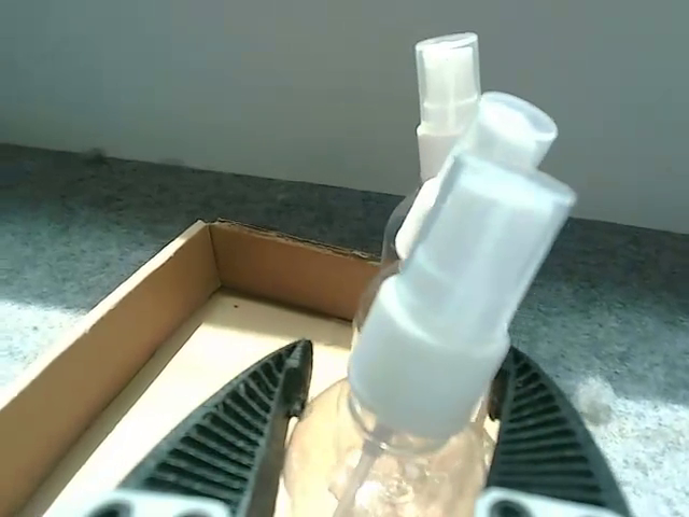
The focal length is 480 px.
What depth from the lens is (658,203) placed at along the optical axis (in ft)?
1.145

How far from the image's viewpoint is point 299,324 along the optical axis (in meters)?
0.246

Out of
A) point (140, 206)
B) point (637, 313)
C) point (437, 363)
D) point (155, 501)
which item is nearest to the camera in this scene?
point (155, 501)

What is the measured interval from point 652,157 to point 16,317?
1.289 ft

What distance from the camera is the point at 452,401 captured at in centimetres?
9.9

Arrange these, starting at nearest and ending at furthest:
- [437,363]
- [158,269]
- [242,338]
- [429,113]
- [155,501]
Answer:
[155,501] → [437,363] → [429,113] → [158,269] → [242,338]

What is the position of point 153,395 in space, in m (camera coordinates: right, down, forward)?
(-0.085, 0.058, 0.205)

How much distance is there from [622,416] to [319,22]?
28.0cm

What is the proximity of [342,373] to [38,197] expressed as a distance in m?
0.253

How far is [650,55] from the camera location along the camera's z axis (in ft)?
0.975

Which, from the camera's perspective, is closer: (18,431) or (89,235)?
(18,431)

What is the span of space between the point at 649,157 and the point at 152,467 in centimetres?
35.9

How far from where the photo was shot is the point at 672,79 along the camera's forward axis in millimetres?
303

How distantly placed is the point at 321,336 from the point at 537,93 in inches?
8.44

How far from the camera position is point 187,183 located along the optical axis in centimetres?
36.1

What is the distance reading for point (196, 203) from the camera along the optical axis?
0.340 metres

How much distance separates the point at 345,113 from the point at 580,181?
0.574 ft

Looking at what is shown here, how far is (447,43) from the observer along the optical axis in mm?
137

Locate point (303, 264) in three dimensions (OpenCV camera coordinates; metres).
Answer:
(-0.027, 0.003, 0.241)

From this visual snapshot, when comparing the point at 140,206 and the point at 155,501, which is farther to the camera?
the point at 140,206

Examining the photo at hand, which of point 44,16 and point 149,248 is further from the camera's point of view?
point 44,16

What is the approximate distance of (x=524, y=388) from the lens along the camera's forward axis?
104 mm

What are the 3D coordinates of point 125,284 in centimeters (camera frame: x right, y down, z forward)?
(-9.5, 1.1, 20.1)
